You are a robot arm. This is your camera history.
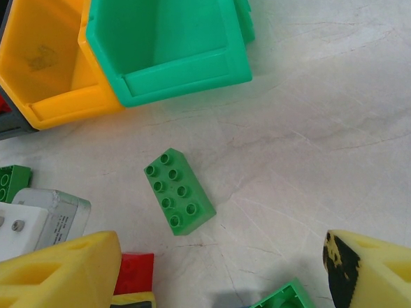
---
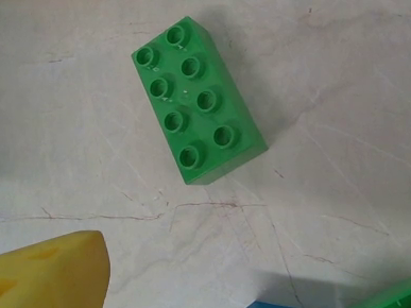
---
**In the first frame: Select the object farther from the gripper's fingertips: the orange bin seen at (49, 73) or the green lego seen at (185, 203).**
The orange bin.

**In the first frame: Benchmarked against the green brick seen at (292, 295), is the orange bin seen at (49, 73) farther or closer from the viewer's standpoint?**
Farther.

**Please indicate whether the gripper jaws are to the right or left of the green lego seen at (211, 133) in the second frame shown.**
Right.

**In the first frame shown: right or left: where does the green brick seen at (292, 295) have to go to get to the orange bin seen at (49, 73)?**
Left.

